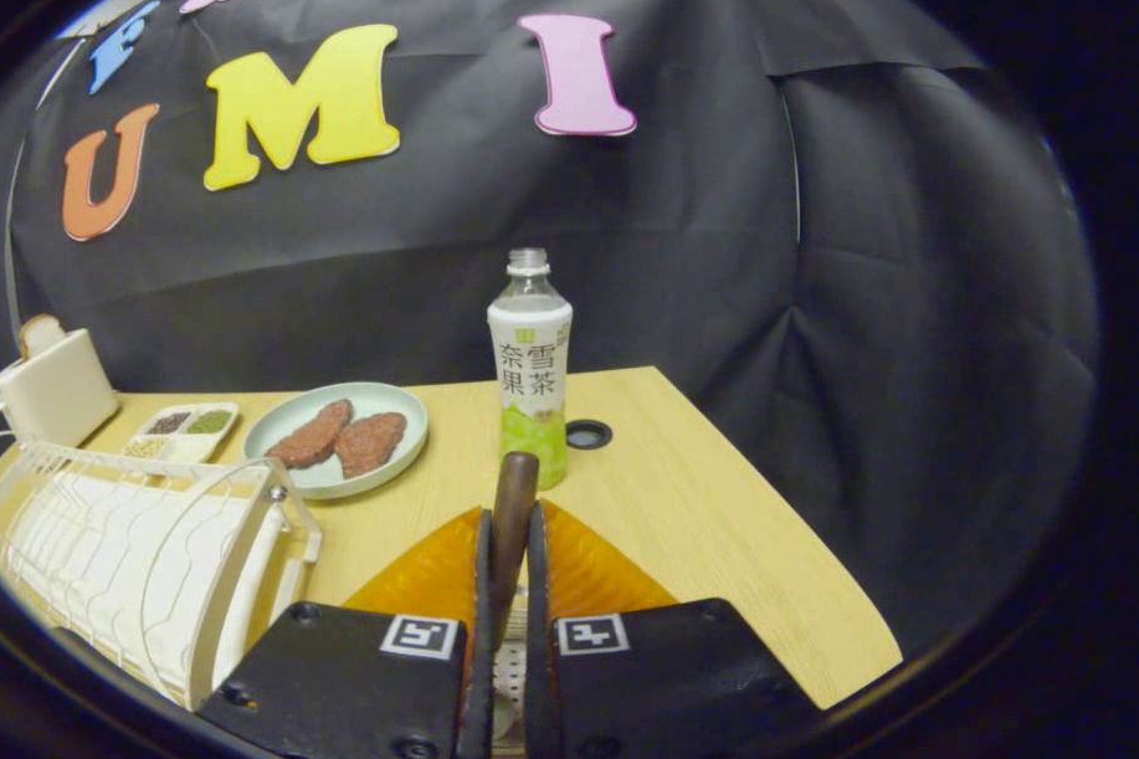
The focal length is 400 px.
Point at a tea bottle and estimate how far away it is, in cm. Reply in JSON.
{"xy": [532, 365], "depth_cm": 26.9}
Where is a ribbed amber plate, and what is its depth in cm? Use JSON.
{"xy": [590, 572], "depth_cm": 9.5}
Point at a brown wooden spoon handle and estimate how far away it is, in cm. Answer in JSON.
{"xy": [513, 503], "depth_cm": 13.0}
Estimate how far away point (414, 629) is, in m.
0.062
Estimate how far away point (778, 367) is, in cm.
70.6
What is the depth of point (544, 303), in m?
0.257
